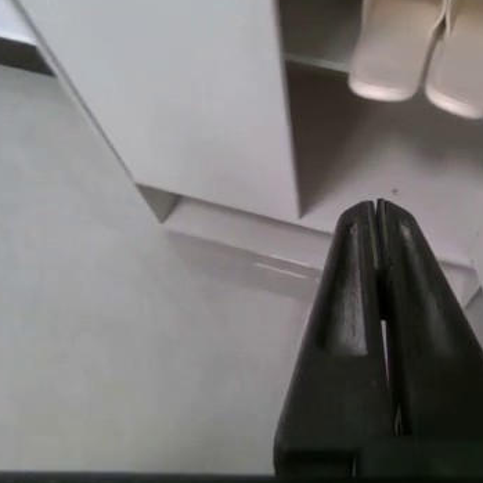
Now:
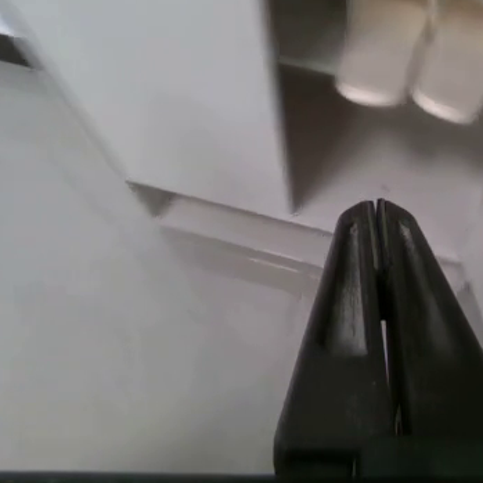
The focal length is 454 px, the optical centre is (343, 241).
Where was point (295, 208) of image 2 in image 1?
[303, 210]
